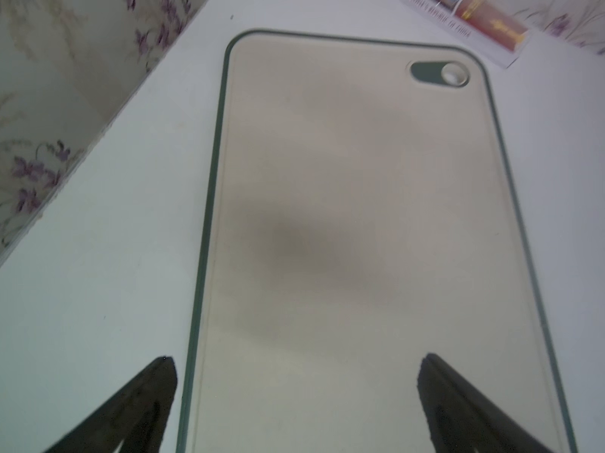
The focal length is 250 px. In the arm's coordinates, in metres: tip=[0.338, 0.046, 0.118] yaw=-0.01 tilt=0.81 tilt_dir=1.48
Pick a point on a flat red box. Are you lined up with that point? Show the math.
Flat red box: at (484, 23)
Spot straight below the gripper: (288, 342)
Offset right in the image ≈ 0.247 m
Offset up in the image ≈ 0.351 m
Image right, in the arm's axes = (cos(yaw), sin(yaw)) = (cos(-0.01), sin(-0.01)) = (1.000, -0.010)
Image up, in the arm's axes = (-sin(yaw), cos(yaw)) = (0.010, 1.000)
Move = offset right * image right + offset up * image up = 0.247 * (1.000, -0.010) + 0.351 * (0.010, 1.000) = (0.251, 0.349) m
Target = tip + move = (0.338, 0.046) + (0.251, 0.349) = (0.589, 0.395) m
Length of the move = sqrt(0.251^2 + 0.349^2) = 0.430 m
Lined up (within 0.02 m)? 0.430 >= 0.02, so no
